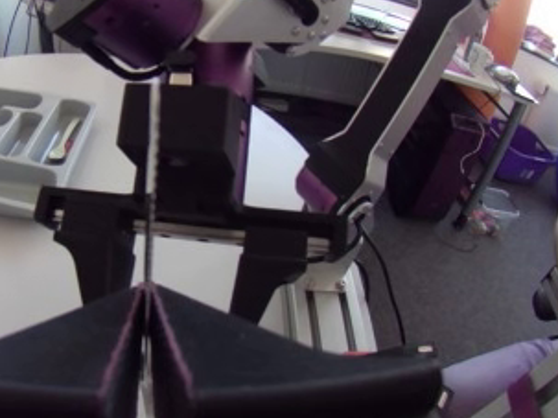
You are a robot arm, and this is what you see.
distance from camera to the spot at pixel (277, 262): 0.196 metres.
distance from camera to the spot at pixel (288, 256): 0.197 metres.
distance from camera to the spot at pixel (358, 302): 0.466 metres.
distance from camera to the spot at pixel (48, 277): 0.414 metres.
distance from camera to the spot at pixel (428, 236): 1.849 metres.
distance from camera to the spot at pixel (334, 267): 0.465 metres.
